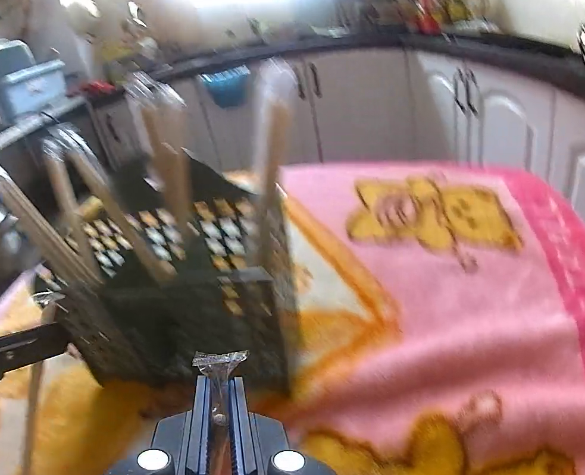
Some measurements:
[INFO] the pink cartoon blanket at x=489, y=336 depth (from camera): 9.6 in
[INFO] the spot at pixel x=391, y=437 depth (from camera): 7.8 in
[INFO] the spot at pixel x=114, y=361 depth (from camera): 9.8 in
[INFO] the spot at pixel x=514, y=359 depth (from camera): 8.9 in
